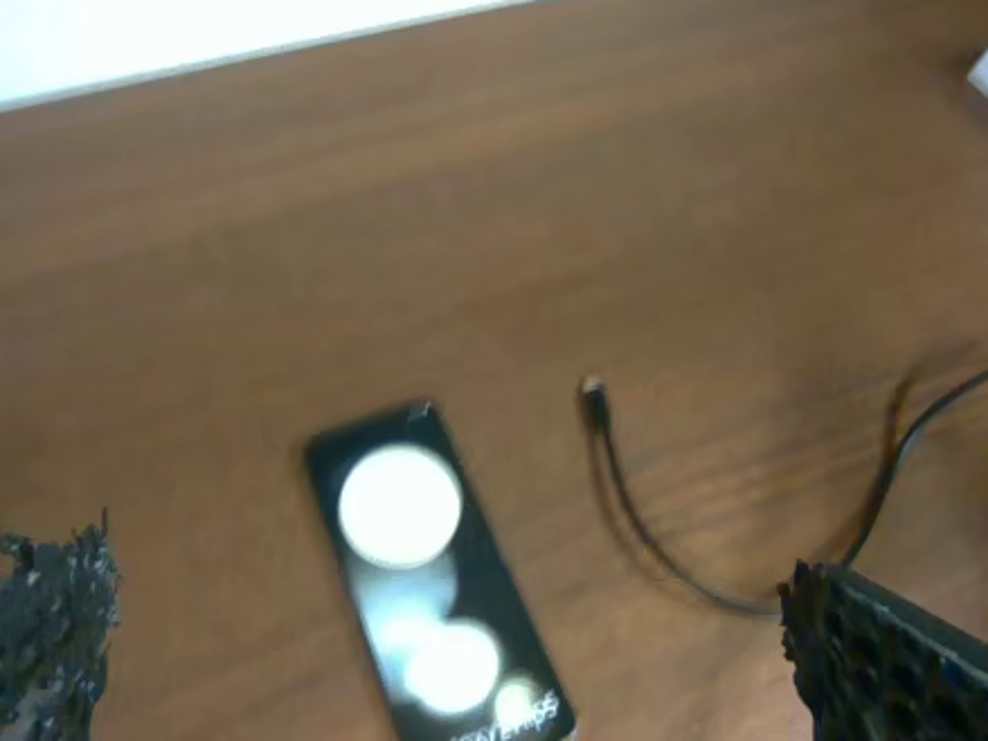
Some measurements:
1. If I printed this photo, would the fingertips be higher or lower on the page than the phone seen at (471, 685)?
higher
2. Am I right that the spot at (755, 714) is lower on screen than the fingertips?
yes
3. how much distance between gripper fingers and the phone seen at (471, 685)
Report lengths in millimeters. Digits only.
235
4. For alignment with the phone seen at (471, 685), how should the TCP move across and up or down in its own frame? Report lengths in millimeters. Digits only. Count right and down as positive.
(3, 191)
